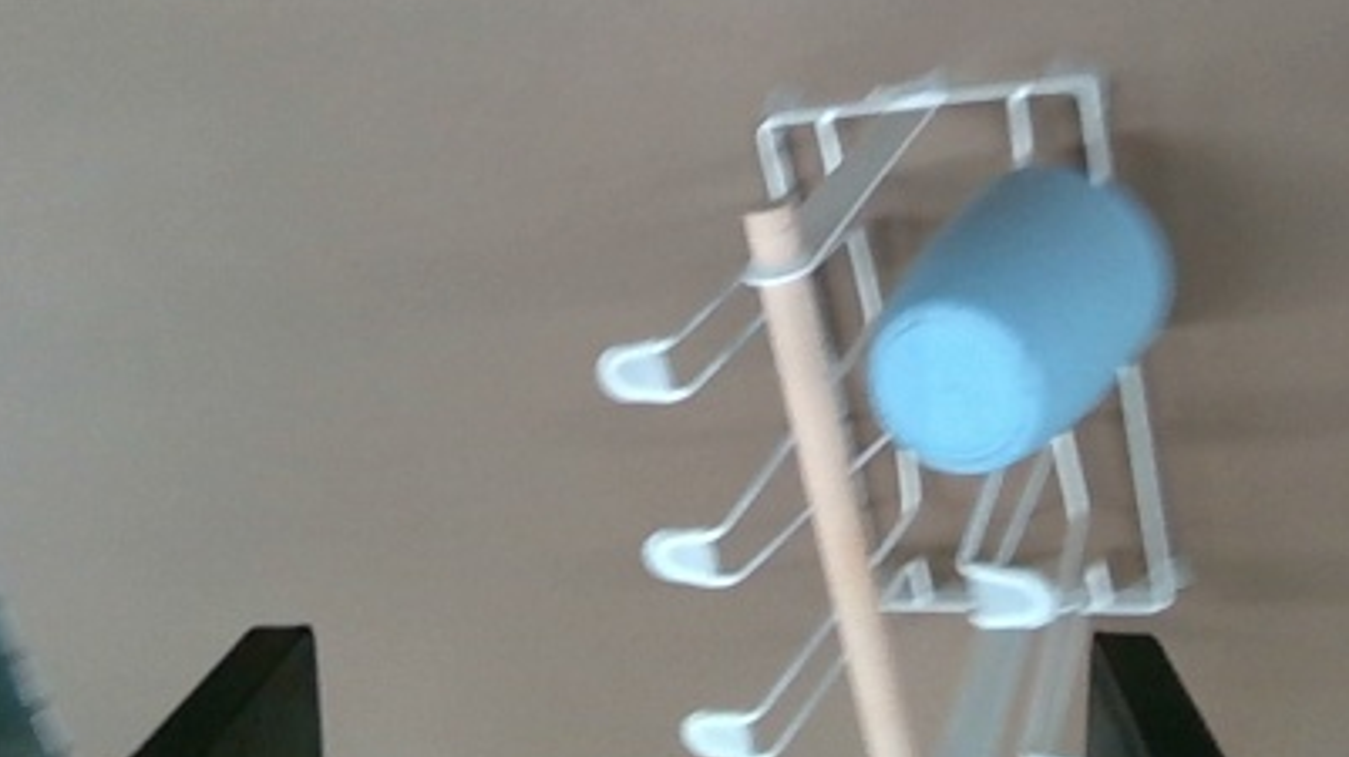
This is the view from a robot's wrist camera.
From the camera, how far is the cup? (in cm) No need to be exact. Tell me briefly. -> It's 36 cm away.
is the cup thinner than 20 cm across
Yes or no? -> Yes.
